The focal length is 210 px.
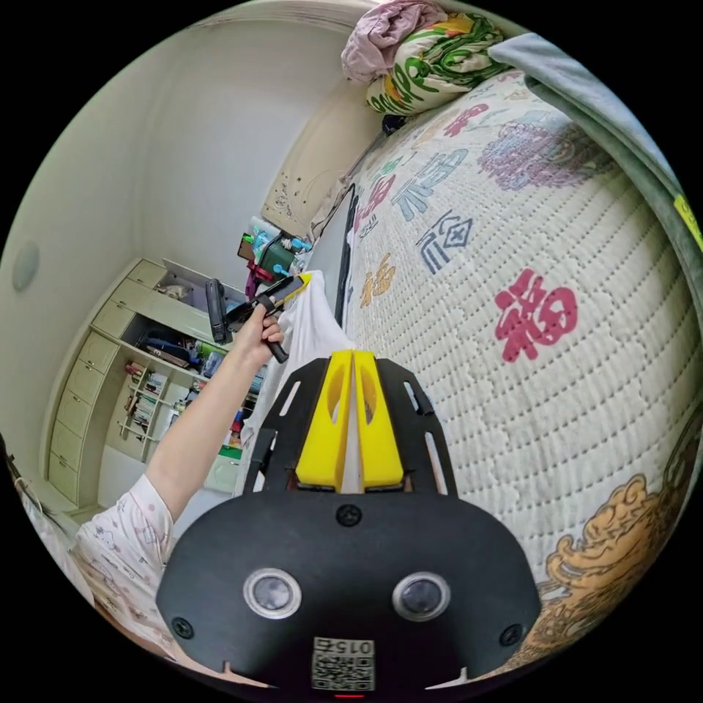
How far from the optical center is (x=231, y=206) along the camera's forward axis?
9.268 ft

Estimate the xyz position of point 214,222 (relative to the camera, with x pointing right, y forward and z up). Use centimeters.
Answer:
(-260.2, 301.7, 264.6)

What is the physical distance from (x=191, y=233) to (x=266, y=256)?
74.91 inches

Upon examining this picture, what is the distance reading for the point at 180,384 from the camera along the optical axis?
428.6cm

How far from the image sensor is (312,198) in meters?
2.804

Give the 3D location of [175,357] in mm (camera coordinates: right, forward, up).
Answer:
(-4051, 3871, 10)

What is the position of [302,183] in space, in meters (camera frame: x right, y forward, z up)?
(-0.715, 2.571, 2.792)

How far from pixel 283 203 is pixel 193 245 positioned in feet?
7.612

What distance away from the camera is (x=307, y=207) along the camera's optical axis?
2.941 metres

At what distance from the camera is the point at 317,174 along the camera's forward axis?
2.436 m

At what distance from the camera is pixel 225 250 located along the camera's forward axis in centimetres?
358.0

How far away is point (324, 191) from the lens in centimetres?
267.8

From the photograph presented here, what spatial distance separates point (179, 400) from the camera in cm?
415.4

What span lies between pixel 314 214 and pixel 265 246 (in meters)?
1.070

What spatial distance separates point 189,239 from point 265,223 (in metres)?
1.864

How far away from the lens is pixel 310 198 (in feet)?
9.160
